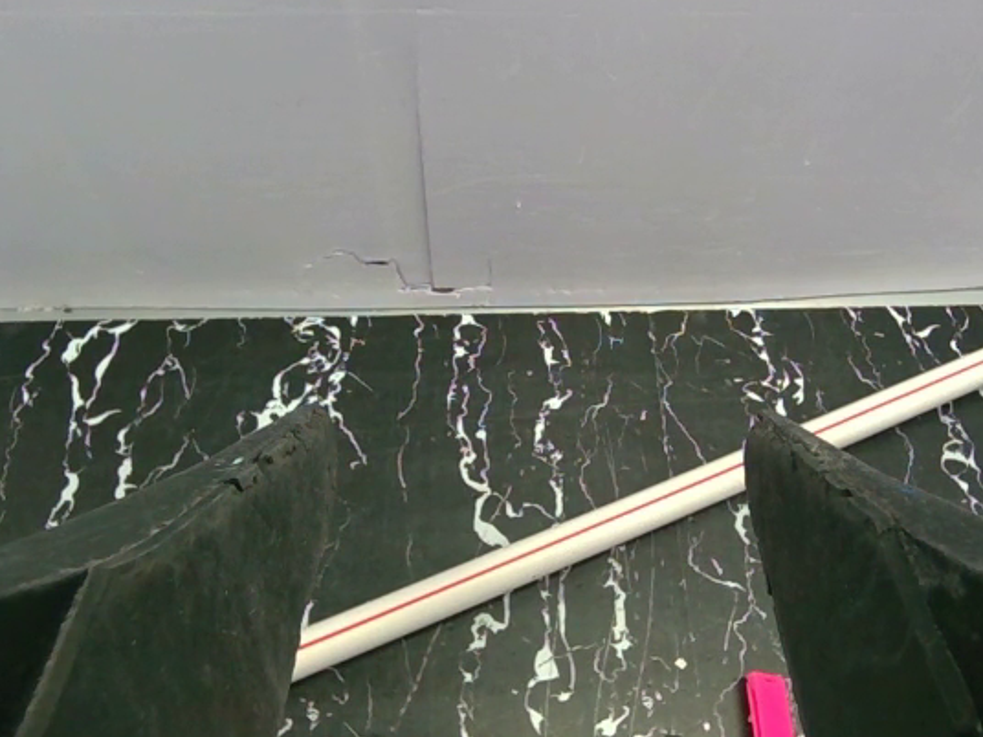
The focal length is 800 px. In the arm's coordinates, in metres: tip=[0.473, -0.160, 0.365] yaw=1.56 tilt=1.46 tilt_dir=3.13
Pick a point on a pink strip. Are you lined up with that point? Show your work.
Pink strip: pixel (767, 686)
Going straight down, the gripper lands at: (509, 710)
Error right in the image ~ 0.145 m
Error up in the image ~ 0.012 m
Image right, in the arm's axes = (cos(yaw), sin(yaw)) = (cos(1.56), sin(1.56)) = (0.011, 1.000)
Image up, in the arm's axes = (-sin(yaw), cos(yaw)) = (-1.000, 0.011)
Move = error right * image right + error up * image up = 0.145 * (0.011, 1.000) + 0.012 * (-1.000, 0.011) = (-0.010, 0.145) m
New position = tip + move = (0.473, -0.160) + (-0.010, 0.145) = (0.463, -0.015) m
Length of the move = sqrt((-0.010)**2 + 0.145**2) = 0.145 m
Lined up (within 0.02 m)? 0.145 >= 0.02, so no
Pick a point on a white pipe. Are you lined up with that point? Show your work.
White pipe: pixel (400, 613)
Going straight down, the gripper lands at: (509, 710)
Error right in the image ~ -0.064 m
Error up in the image ~ 0.046 m
Image right, in the arm's axes = (cos(yaw), sin(yaw)) = (cos(1.56), sin(1.56)) = (0.011, 1.000)
Image up, in the arm's axes = (-sin(yaw), cos(yaw)) = (-1.000, 0.011)
Move = error right * image right + error up * image up = -0.064 * (0.011, 1.000) + 0.046 * (-1.000, 0.011) = (-0.047, -0.063) m
New position = tip + move = (0.473, -0.160) + (-0.047, -0.063) = (0.426, -0.223) m
Length of the move = sqrt((-0.047)**2 + (-0.063)**2) = 0.079 m
Lined up (within 0.02 m)? 0.079 >= 0.02, so no
